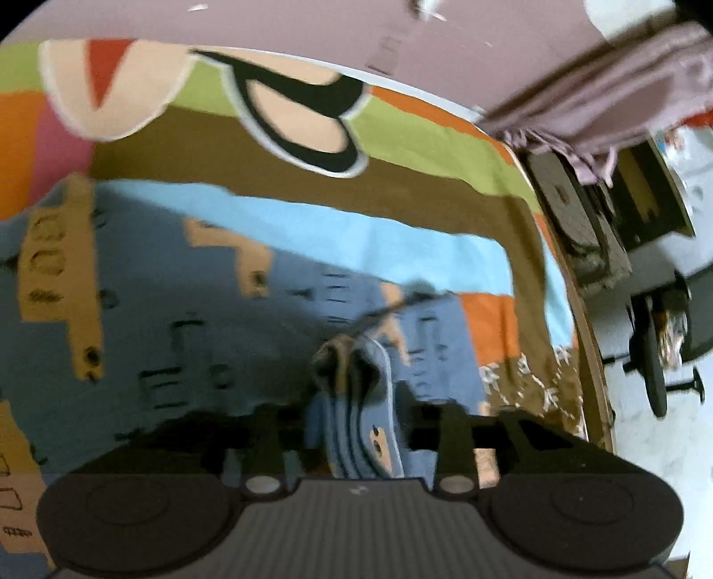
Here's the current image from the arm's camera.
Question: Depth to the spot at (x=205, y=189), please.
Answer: 16.1 cm

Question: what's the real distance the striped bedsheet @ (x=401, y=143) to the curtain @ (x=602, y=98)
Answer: 43.1 cm

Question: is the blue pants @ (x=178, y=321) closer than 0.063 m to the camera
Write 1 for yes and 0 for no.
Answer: 0

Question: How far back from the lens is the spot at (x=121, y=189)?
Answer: 13.0 cm

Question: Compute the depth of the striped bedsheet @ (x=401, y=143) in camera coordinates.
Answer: 29.5 cm

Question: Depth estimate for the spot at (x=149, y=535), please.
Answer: 3.7 cm

